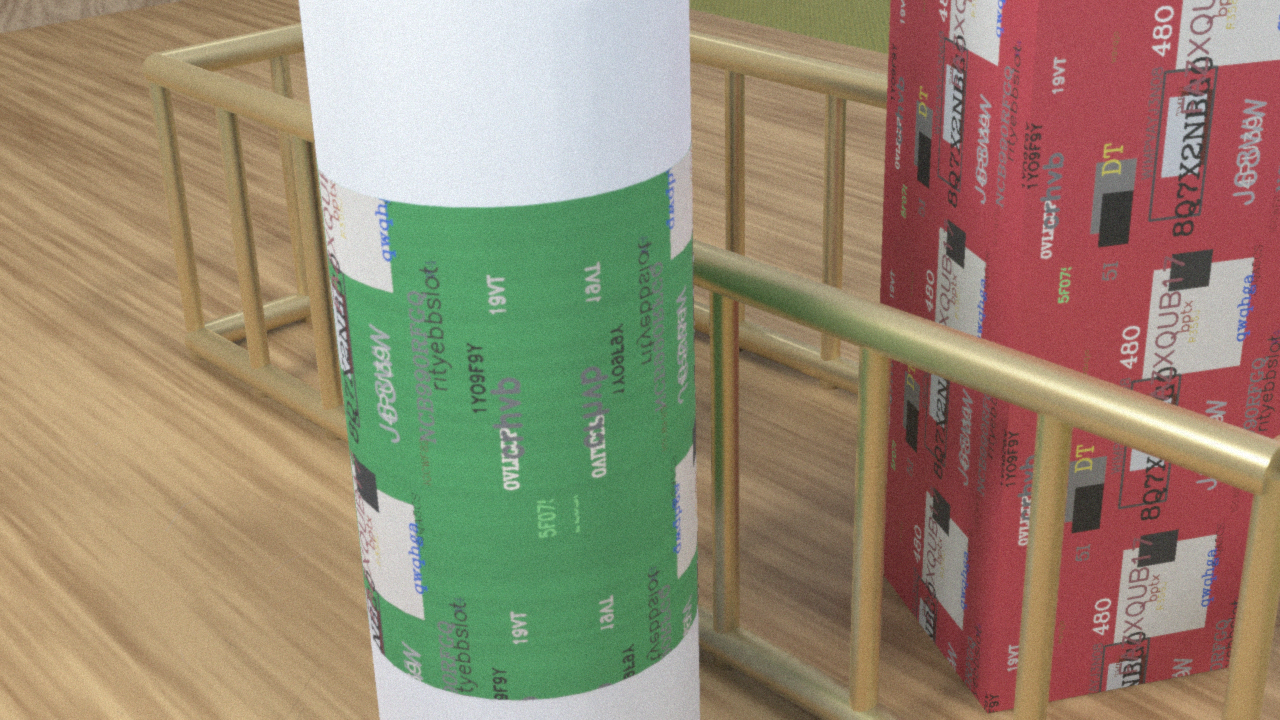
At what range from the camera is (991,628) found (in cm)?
39.9

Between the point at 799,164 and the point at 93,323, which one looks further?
the point at 799,164

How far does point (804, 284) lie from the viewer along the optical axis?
1.200ft

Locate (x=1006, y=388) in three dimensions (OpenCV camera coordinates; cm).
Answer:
(7.2, 0.6, 32.7)

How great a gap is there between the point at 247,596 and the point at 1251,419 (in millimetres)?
269

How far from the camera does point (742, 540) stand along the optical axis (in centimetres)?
48.7

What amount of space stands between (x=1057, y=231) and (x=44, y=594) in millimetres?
296

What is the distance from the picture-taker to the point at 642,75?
1.017 ft

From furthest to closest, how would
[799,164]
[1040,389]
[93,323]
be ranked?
1. [799,164]
2. [93,323]
3. [1040,389]

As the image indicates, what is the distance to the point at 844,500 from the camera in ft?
1.664

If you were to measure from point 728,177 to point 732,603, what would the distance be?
0.204m

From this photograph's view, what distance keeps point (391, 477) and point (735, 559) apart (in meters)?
0.109

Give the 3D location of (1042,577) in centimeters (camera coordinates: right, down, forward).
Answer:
(8.1, 4.4, 33.8)

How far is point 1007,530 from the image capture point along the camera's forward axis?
0.387 m

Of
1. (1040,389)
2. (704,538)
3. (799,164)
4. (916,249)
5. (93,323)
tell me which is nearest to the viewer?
(1040,389)

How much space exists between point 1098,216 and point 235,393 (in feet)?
1.098

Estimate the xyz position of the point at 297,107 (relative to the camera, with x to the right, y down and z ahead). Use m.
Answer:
(-0.104, -0.076, 0.506)

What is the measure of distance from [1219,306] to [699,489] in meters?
0.186

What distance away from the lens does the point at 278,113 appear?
0.510 meters

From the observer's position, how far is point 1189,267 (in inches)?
14.60

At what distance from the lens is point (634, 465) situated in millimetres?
340

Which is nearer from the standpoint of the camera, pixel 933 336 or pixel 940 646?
pixel 933 336

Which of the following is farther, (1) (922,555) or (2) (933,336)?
(1) (922,555)
